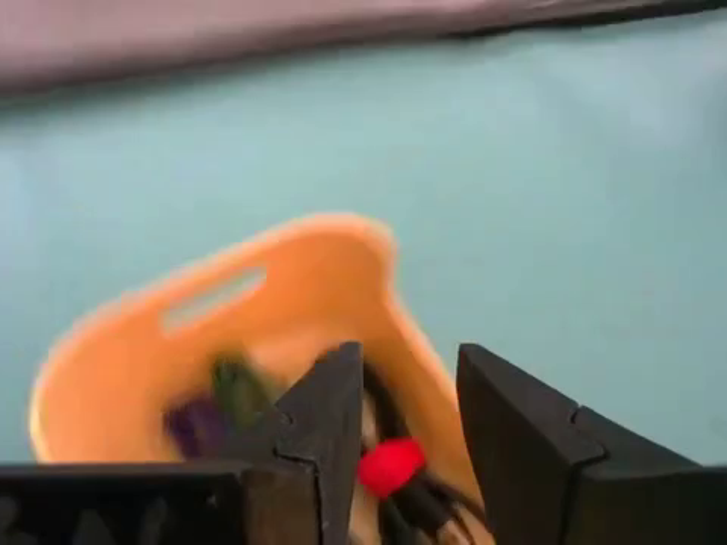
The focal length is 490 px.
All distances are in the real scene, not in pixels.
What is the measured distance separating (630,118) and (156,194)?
36.8 centimetres

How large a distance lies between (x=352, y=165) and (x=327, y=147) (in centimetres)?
2.1

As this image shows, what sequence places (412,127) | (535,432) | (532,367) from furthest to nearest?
(412,127)
(532,367)
(535,432)

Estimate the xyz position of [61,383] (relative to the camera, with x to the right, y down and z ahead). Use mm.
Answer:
(-107, 39, 172)

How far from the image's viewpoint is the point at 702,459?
0.270 meters

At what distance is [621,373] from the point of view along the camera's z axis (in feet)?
0.944

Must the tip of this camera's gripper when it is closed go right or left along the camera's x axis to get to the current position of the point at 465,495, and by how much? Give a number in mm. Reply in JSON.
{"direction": "right", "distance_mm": 36}

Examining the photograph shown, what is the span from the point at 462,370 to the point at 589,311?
9.47 inches

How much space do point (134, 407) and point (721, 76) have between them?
1.791 ft

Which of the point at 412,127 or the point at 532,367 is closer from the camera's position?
the point at 532,367

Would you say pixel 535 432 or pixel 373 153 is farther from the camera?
pixel 373 153

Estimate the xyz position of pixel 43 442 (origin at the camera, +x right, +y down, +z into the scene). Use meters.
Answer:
(-0.102, 0.054, 0.155)

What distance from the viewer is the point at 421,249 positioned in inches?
12.08

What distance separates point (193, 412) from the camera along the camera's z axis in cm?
23.6

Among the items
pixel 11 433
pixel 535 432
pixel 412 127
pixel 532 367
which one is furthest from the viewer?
pixel 412 127

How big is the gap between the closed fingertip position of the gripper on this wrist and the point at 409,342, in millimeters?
120

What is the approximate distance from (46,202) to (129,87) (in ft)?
0.336

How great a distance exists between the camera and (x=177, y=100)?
0.332 m

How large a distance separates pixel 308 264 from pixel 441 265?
10.8 cm

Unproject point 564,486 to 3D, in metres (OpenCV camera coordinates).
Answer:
(0.025, 0.027, 0.060)

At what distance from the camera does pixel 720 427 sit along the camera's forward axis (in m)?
0.281

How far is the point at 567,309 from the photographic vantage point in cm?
30.3

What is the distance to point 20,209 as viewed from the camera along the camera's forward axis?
10.81 inches

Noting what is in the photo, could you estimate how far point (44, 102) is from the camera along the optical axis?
31.4cm

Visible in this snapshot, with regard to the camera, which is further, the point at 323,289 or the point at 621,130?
the point at 621,130

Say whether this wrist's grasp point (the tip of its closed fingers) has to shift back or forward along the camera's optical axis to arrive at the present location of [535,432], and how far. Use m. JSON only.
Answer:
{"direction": "back", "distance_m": 0.042}

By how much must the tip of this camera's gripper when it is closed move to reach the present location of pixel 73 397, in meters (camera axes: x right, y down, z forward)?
(-0.117, 0.025, 0.069)
